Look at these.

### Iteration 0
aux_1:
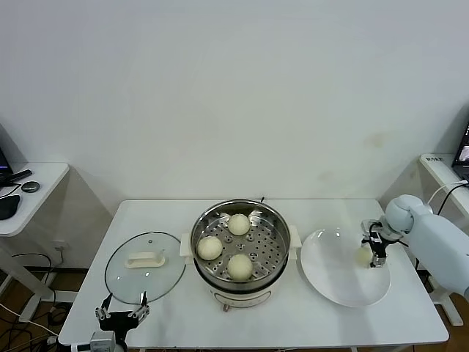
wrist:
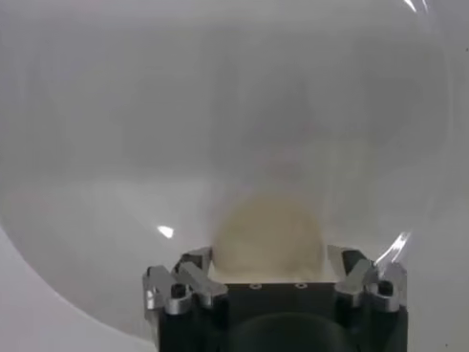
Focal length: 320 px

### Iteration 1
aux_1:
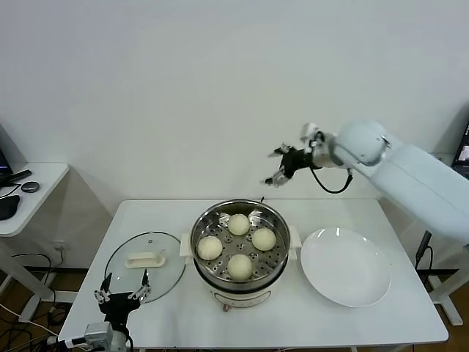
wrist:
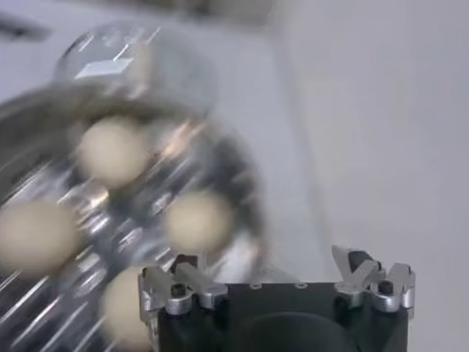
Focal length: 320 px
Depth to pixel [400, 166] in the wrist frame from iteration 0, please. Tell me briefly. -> 22.9cm or so.
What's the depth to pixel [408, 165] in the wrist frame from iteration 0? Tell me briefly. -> About 22.8cm.
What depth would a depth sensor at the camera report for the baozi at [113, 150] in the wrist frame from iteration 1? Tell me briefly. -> About 36.2cm from the camera.
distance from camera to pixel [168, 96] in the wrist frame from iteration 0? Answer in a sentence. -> The camera is 21.9cm from pixel [168, 96] in the wrist frame from iteration 0.
